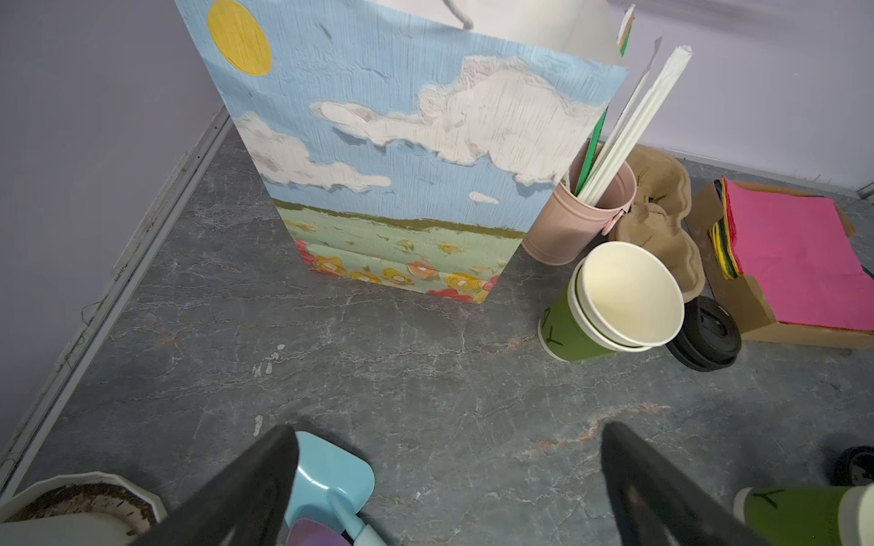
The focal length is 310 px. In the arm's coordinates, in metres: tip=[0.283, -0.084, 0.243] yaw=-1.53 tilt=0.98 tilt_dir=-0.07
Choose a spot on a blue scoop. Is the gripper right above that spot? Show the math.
Blue scoop: pixel (331, 477)
Spot straight below the gripper: (401, 451)
Offset right in the picture ≈ -0.060 m
Offset up in the picture ≈ -0.018 m
Picture right, in the arm's axes = (cos(yaw), sin(yaw)) = (cos(-1.53), sin(-1.53)) = (0.041, -0.999)
Picture up, in the arm's axes = (-sin(yaw), cos(yaw)) = (0.999, 0.041)
Move = offset right × picture right + offset up × picture up = -0.060 × (0.041, -0.999) + (-0.018) × (0.999, 0.041) = (-0.020, 0.059) m
New position = tip + move = (0.283, -0.084) + (-0.020, 0.059) = (0.263, -0.025) m
Distance to move = √((-0.020)² + 0.059²) = 0.062 m
Lined up (within 0.02 m)? 0.062 ≥ 0.02, so no
